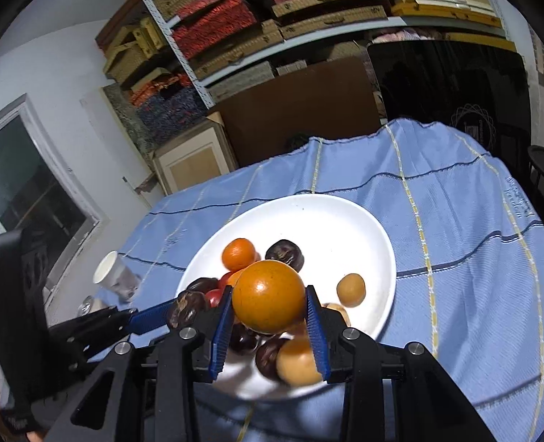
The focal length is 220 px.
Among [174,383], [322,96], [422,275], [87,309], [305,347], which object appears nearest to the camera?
[174,383]

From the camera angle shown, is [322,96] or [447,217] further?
[322,96]

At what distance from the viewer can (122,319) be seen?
5.25 inches

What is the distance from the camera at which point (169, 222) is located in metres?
0.526

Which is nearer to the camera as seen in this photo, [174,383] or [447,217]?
[174,383]

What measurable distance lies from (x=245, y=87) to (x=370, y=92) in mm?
667

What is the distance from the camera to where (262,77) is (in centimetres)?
102.9

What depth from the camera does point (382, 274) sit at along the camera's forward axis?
18.2 centimetres

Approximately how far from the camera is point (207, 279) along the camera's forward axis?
0.821 feet

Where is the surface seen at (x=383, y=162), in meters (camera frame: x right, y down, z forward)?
(0.180, -0.096, 0.321)

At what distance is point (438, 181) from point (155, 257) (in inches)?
21.32

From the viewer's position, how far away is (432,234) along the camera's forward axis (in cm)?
21.0

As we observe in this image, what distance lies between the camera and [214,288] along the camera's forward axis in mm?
244

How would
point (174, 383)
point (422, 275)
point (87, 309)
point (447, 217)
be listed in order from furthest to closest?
point (87, 309)
point (447, 217)
point (422, 275)
point (174, 383)

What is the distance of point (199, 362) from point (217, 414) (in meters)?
0.178

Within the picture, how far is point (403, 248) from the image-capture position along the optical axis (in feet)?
0.716

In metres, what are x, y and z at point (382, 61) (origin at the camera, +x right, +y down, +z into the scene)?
(0.485, -0.719, 0.711)

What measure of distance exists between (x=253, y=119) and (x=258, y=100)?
0.113 m

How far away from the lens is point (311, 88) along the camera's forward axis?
3.167ft

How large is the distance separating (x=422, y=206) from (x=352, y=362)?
261 mm

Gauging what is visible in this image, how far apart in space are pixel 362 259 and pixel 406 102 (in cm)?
98.7

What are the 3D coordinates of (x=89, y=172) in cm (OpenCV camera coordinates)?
(-116.2, -33.7, 105.0)

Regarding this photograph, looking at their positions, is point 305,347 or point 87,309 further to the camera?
point 87,309
